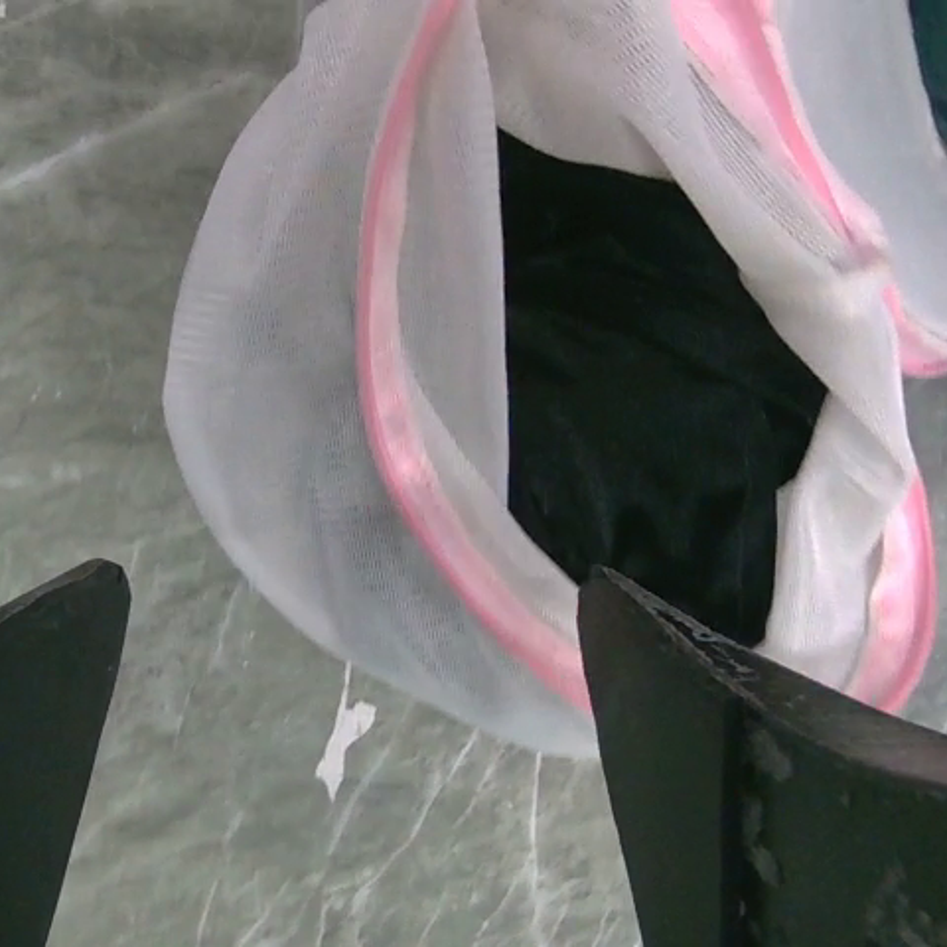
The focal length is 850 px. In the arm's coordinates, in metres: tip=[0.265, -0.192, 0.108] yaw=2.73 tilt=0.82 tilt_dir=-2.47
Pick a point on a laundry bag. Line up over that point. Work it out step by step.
Laundry bag: pixel (750, 99)
Spot straight below the gripper: (260, 518)
Offset right in the image ~ 0.084 m
Offset up in the image ~ 0.088 m
Image right, in the arm's axes = (cos(yaw), sin(yaw)) = (cos(2.73), sin(2.73)) = (-0.916, 0.400)
Image up, in the arm's axes = (-sin(yaw), cos(yaw)) = (-0.400, -0.916)
Move = offset right * image right + offset up * image up = 0.084 * (-0.916, 0.400) + 0.088 * (-0.400, -0.916) = (-0.112, -0.047) m
Target = tip + move = (0.265, -0.192) + (-0.112, -0.047) = (0.153, -0.239) m
Distance to move = sqrt((-0.112)**2 + (-0.047)**2) = 0.121 m
Lined up before moving (within 0.02 m)? 0.121 >= 0.02, so no
